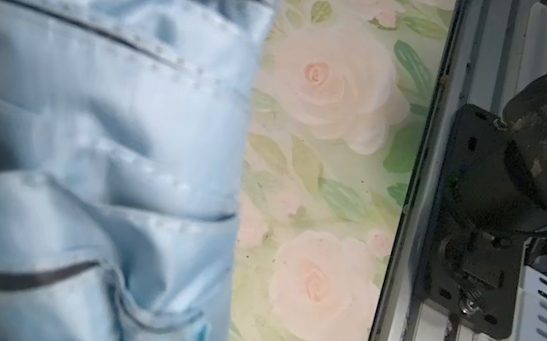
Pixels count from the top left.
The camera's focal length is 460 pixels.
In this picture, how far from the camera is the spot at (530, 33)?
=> 23.1 inches
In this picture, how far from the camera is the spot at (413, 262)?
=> 17.0 inches
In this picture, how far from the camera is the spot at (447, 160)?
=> 18.7 inches
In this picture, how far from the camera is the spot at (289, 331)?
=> 14.5 inches
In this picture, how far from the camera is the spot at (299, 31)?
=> 19.5 inches
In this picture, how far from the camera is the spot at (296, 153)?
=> 17.1 inches
